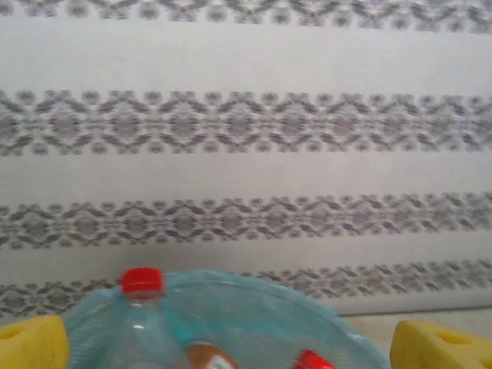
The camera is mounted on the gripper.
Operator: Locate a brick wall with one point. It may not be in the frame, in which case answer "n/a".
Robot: n/a
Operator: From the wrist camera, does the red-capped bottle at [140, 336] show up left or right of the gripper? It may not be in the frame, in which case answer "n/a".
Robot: With respect to the fingers, the red-capped bottle at [140, 336] is located on the left.
